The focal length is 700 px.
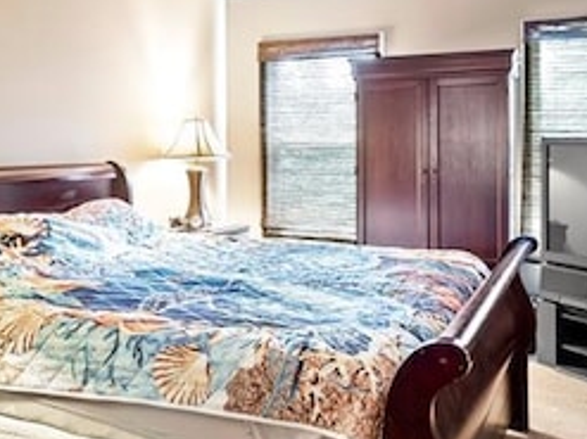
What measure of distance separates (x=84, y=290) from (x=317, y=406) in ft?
3.50

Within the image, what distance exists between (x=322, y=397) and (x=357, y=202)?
343cm

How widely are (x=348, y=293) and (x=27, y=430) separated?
3.82ft

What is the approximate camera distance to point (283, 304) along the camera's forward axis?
2.37 metres

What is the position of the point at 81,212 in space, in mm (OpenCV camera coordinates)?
(-1091, -37, 3484)

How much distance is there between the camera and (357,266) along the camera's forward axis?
307cm

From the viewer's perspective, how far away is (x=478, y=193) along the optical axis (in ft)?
15.6

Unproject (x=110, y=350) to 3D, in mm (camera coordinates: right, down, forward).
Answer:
(-519, 363, 1946)

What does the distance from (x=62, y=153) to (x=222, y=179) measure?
203 centimetres

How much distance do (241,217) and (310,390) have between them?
4100mm

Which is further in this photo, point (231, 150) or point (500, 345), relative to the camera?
point (231, 150)

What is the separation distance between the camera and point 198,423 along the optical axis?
1830 millimetres

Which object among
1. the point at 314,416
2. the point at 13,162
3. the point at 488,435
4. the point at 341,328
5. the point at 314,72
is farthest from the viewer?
the point at 314,72

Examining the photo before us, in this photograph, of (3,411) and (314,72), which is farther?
(314,72)

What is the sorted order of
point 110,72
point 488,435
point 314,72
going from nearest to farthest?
point 488,435 → point 110,72 → point 314,72

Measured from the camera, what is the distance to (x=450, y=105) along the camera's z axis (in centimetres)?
476

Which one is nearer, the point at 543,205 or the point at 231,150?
the point at 543,205

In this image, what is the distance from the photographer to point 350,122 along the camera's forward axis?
5.36 meters

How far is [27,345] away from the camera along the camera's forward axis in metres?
2.03

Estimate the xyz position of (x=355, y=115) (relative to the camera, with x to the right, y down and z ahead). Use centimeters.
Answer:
(42, -78, 521)

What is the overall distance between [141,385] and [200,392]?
0.58 feet

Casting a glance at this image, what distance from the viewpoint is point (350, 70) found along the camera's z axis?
5.23 meters

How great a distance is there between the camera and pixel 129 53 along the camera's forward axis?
4.42 meters
